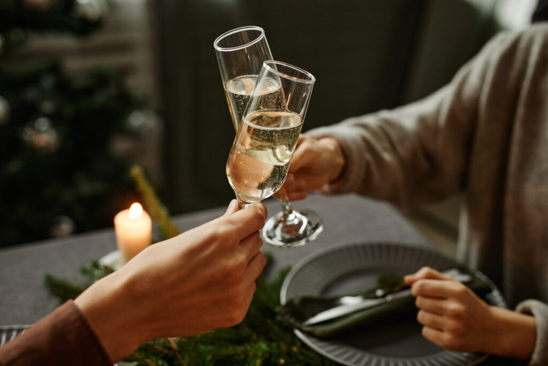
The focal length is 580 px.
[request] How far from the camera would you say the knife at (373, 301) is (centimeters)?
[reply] 60.6 cm.
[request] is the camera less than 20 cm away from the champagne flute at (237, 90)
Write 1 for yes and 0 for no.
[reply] 0
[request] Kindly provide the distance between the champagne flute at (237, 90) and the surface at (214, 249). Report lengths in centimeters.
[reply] 16.5 cm.
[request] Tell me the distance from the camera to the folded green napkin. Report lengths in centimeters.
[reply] 58.5 cm.
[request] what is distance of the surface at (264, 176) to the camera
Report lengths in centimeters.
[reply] 50.2 cm.
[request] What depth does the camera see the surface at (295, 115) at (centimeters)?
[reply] 49.4 cm.
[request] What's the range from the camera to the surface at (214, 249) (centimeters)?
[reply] 44.4 cm.
